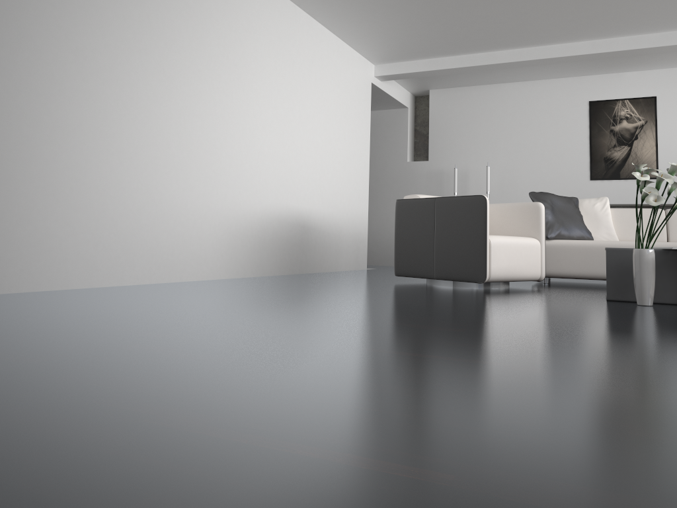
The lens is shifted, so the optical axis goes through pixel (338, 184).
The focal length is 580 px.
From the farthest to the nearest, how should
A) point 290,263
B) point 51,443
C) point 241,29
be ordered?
point 290,263 > point 241,29 > point 51,443

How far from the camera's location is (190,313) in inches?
89.2

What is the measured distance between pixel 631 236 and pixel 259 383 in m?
4.98

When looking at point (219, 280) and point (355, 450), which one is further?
point (219, 280)

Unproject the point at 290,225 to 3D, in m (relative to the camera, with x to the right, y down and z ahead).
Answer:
(-0.44, 0.37, 5.29)

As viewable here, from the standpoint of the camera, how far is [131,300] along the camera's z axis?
8.79ft

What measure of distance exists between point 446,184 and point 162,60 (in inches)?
197

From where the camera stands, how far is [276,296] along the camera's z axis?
309cm

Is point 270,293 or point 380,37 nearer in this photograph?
point 270,293

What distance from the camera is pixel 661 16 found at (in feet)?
17.9

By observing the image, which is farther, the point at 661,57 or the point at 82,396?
the point at 661,57

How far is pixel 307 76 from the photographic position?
5620mm

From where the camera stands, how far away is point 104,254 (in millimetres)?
3366

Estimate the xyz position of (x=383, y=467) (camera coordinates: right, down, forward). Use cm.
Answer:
(6, 37, 76)

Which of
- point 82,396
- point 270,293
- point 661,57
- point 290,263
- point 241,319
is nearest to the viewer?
point 82,396

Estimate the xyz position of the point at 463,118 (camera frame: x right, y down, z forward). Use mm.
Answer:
(1722, -907, 8001)

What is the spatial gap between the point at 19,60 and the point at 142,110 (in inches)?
33.3

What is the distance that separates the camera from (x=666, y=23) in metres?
5.62

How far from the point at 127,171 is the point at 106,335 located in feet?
6.51

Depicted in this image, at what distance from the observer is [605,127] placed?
7.21 m

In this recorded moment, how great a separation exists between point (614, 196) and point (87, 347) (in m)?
6.87

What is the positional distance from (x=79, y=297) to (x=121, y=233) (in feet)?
2.53

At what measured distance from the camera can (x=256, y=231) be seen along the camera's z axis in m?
4.79
